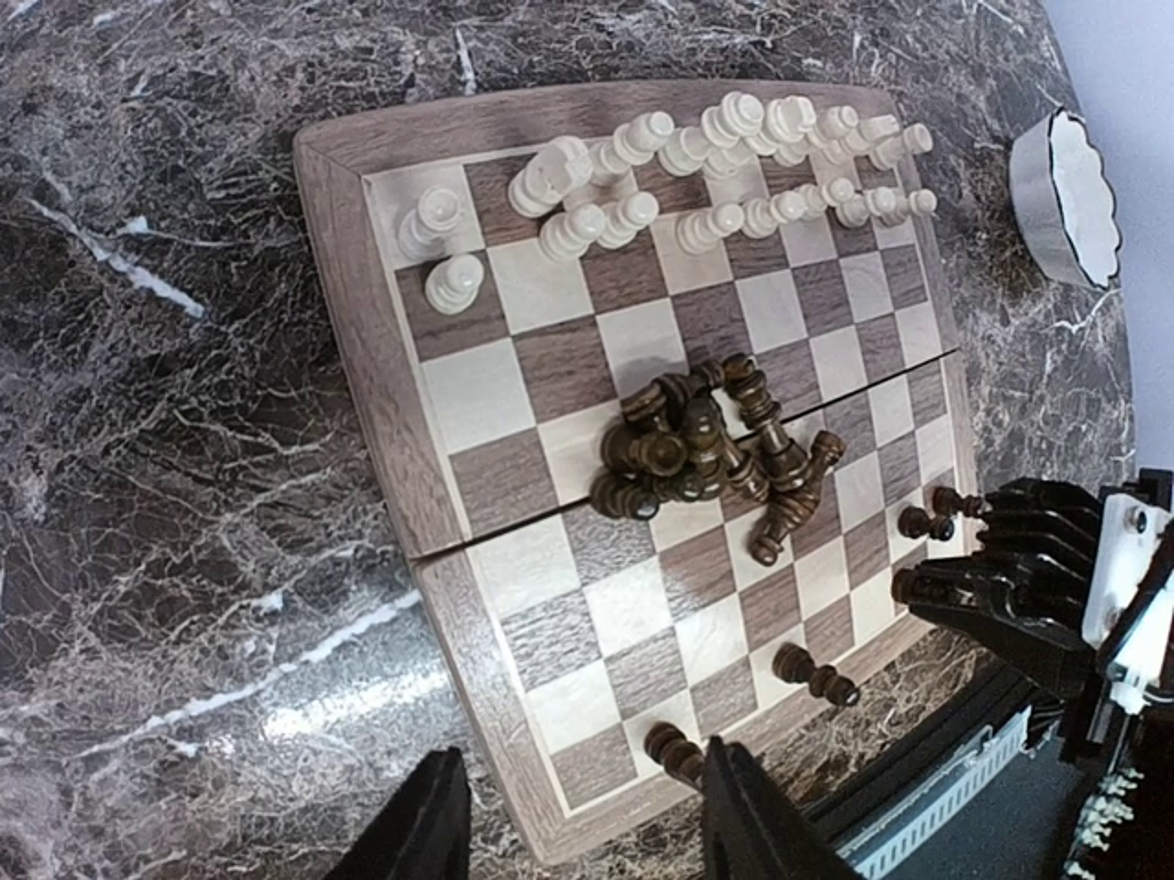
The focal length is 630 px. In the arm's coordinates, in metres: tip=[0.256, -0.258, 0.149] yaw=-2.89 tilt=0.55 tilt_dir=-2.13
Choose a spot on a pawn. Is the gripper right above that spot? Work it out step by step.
Pawn: at (454, 283)
Going straight down, the gripper lands at: (441, 599)
Offset right in the picture ≈ 0.003 m
Offset up in the picture ≈ 0.096 m
Picture right, in the arm's axes = (cos(yaw), sin(yaw)) = (cos(-2.89), sin(-2.89)) = (-0.969, -0.249)
Picture up, in the arm's axes = (-sin(yaw), cos(yaw)) = (0.249, -0.969)
Move = offset right * picture right + offset up * picture up = 0.003 * (-0.969, -0.249) + 0.096 * (0.249, -0.969) = (0.021, -0.094) m
New position = tip + move = (0.256, -0.258) + (0.021, -0.094) = (0.277, -0.352) m
Distance to move = sqrt(0.021^2 + (-0.094)^2) = 0.096 m
Lined up (within 0.02 m)? 0.096 >= 0.02, so no
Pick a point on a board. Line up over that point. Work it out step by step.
Board: at (589, 627)
Going straight down, the gripper lands at: (441, 599)
Offset right in the picture ≈ 0.051 m
Offset up in the picture ≈ -0.017 m
Picture right, in the arm's axes = (cos(yaw), sin(yaw)) = (cos(-2.89), sin(-2.89)) = (-0.969, -0.249)
Picture up, in the arm's axes = (-sin(yaw), cos(yaw)) = (0.249, -0.969)
Move = offset right * picture right + offset up * picture up = 0.051 * (-0.969, -0.249) + (-0.017) * (0.249, -0.969) = (-0.054, 0.004) m
New position = tip + move = (0.256, -0.258) + (-0.054, 0.004) = (0.202, -0.254) m
Distance to move = sqrt((-0.054)^2 + 0.004^2) = 0.054 m
Lined up before the move (within 0.02 m)? 0.054 >= 0.02, so no
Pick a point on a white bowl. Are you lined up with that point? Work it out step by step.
White bowl: at (1070, 255)
Going straight down, the gripper lands at: (441, 599)
Offset right in the picture ≈ 0.410 m
Offset up in the picture ≈ 0.163 m
Picture right, in the arm's axes = (cos(yaw), sin(yaw)) = (cos(-2.89), sin(-2.89)) = (-0.969, -0.249)
Picture up, in the arm's axes = (-sin(yaw), cos(yaw)) = (0.249, -0.969)
Move = offset right * picture right + offset up * picture up = 0.410 * (-0.969, -0.249) + 0.163 * (0.249, -0.969) = (-0.357, -0.260) m
New position = tip + move = (0.256, -0.258) + (-0.357, -0.260) = (-0.101, -0.518) m
Distance to move = sqrt((-0.357)^2 + (-0.260)^2) = 0.442 m
Lined up (within 0.02 m)? 0.442 >= 0.02, so no
